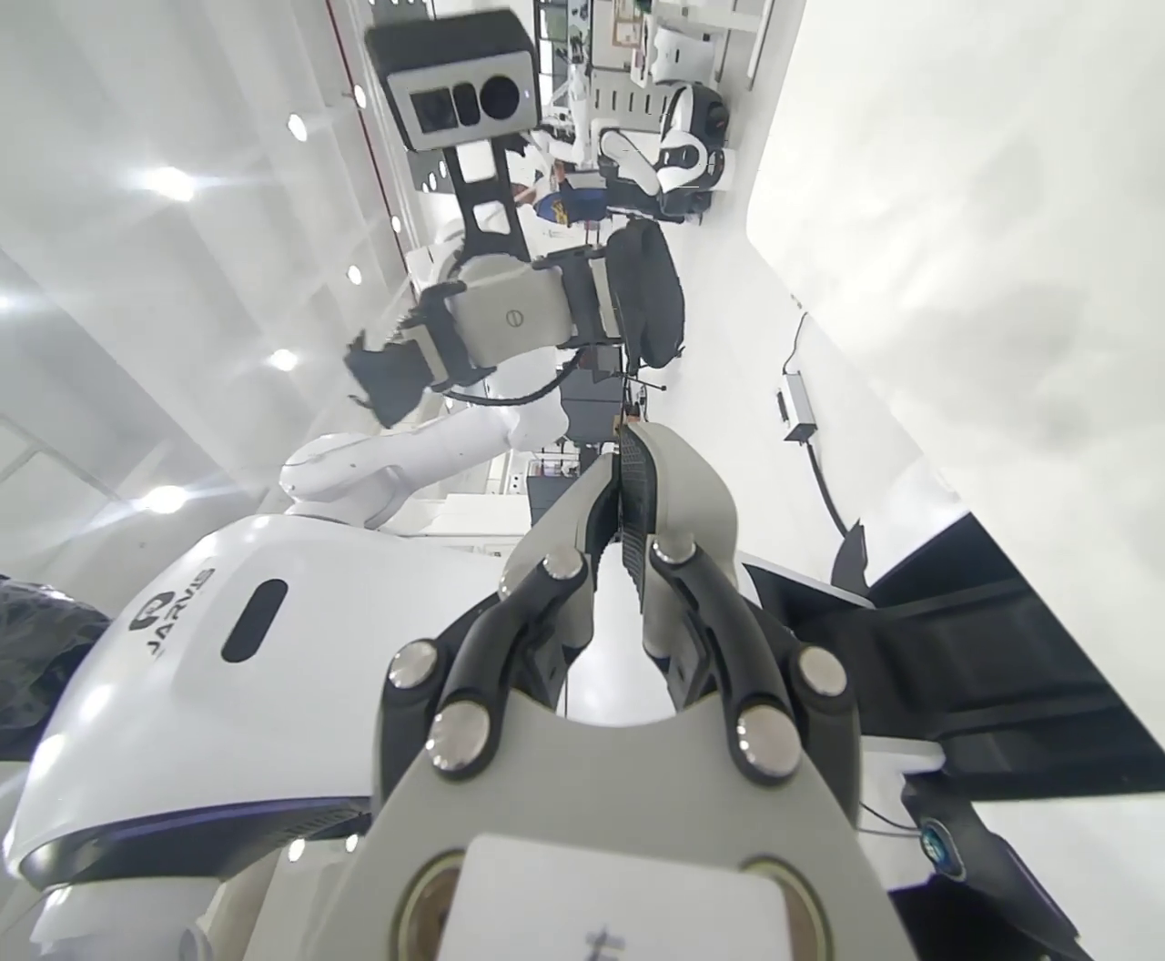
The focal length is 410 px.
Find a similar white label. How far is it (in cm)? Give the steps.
Location: (621, 897)
Endpoints: (453, 898), (785, 898)
Apparent size = 785 - 453 = 332 px
Actual size ~ 3.7 cm
Distance from the camera = focal length * actual size / apparent size = 410 * 3.7 / 332 = 4.6 cm
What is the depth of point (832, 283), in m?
0.404
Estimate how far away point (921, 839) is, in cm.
61.0
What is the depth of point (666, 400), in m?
3.849
